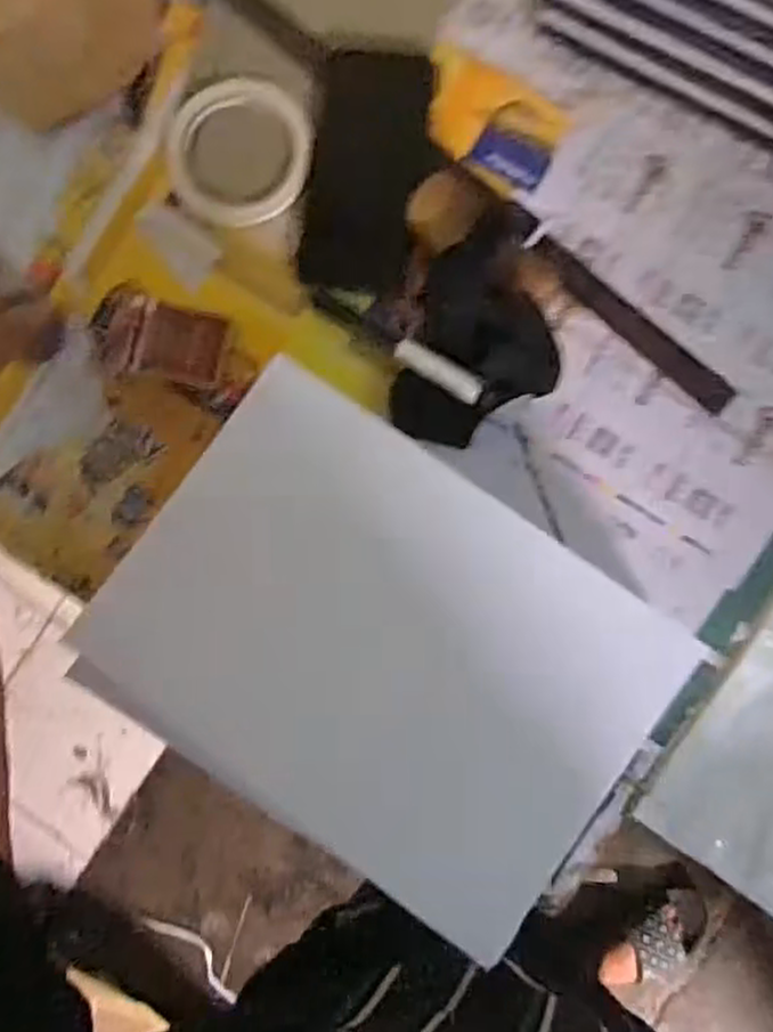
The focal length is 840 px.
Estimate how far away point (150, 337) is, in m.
0.57
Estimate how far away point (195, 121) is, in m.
0.58
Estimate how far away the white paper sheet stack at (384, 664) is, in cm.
48.6
